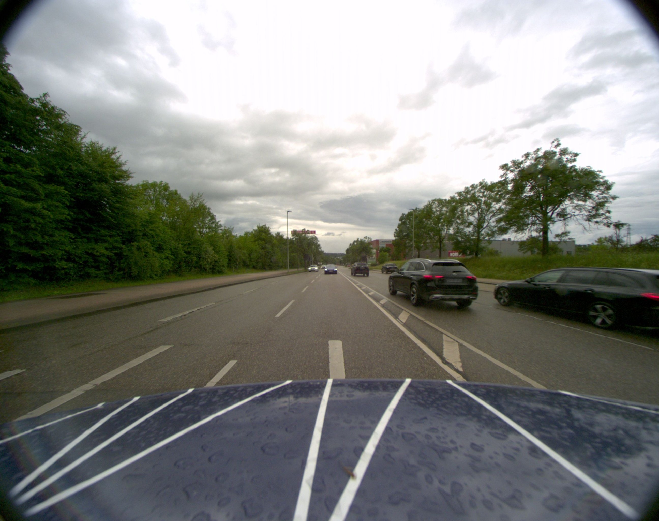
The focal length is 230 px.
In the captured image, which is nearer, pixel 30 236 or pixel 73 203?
pixel 30 236

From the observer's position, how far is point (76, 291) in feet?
43.7

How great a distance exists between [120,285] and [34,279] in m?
3.96

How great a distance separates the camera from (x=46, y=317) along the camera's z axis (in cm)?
723

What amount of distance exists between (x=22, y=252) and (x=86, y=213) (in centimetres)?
430

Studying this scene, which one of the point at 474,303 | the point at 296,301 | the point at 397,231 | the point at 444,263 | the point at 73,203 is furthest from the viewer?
the point at 397,231

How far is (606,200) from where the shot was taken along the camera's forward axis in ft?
65.8

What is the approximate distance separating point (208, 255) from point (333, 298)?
20744 mm

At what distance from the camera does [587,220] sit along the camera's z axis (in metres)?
19.1

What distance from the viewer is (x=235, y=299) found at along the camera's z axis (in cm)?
1131

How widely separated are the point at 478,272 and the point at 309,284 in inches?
521

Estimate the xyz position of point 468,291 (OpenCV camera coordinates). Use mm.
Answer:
(3386, 703, 5706)

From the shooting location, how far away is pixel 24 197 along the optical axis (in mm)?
10607

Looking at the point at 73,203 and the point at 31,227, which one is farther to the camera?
the point at 73,203

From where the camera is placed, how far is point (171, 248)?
2093cm

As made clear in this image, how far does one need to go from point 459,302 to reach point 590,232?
65.5 feet

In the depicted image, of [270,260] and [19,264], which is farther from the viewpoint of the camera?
[270,260]

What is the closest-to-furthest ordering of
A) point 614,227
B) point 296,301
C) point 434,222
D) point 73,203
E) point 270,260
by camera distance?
1. point 296,301
2. point 73,203
3. point 614,227
4. point 434,222
5. point 270,260

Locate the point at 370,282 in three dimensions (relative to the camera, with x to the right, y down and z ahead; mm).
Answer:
(3227, 1615, 19070)

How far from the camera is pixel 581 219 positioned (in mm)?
19291

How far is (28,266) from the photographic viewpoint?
11.1 m

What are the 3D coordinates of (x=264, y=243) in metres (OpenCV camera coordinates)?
(-13.36, -3.88, 46.46)

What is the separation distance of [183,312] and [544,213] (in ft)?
80.4
